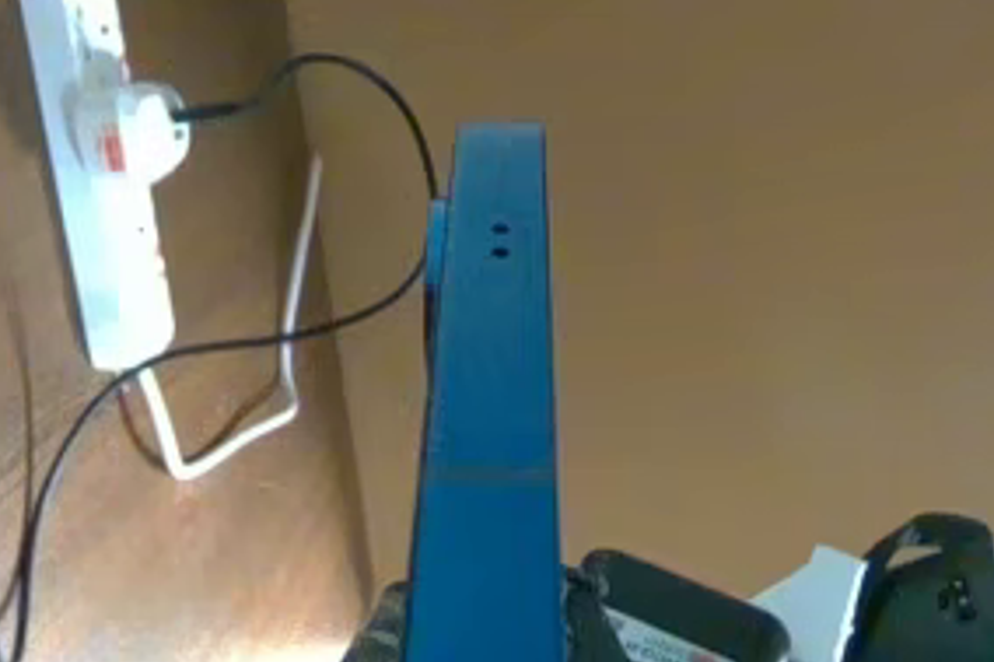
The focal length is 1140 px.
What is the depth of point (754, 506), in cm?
98.8
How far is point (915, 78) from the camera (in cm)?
88.0
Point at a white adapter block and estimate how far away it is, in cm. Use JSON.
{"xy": [117, 141], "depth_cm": 55.8}
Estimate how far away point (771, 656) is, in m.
0.212
